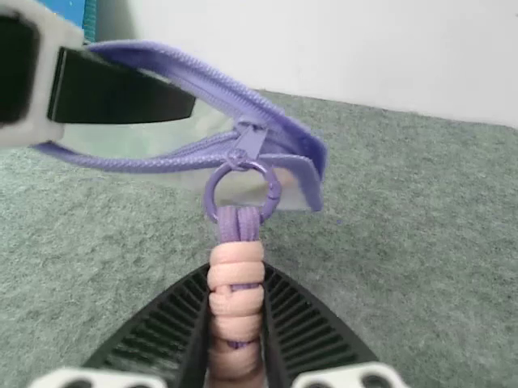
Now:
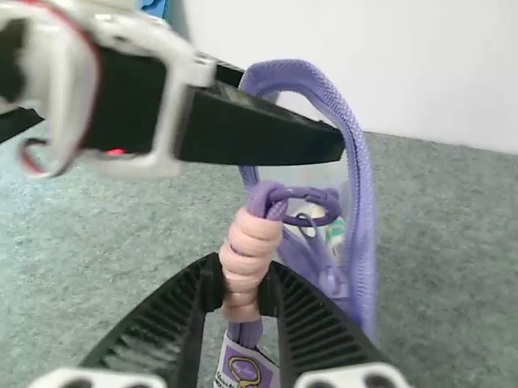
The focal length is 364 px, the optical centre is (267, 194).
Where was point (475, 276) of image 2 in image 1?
[424, 243]
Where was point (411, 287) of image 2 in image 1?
[363, 257]
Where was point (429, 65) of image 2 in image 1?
[381, 28]
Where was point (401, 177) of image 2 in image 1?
[353, 145]
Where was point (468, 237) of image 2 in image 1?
[417, 204]
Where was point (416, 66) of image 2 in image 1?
[368, 29]
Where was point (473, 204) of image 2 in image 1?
[422, 171]
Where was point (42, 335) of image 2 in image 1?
out of view
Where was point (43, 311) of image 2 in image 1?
out of view
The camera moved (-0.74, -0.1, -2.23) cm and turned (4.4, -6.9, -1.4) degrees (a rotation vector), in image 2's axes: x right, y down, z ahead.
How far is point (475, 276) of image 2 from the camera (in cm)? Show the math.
In image 1: (424, 243)
Lens distortion: small
Corrected for the turn = (424, 243) rotated by (-4.4, 6.9, 1.4) degrees = (480, 281)
Disparity in x = 480 - 475 = 5 px, too small to triangulate
Depth ≈ 33.3 cm
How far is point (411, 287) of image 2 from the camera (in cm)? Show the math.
In image 1: (363, 257)
Lens distortion: small
Corrected for the turn = (363, 257) rotated by (-4.4, 6.9, 1.4) degrees = (412, 293)
Disparity in y = 293 - 287 = 6 px, too small to triangulate
Depth ≈ 33.0 cm
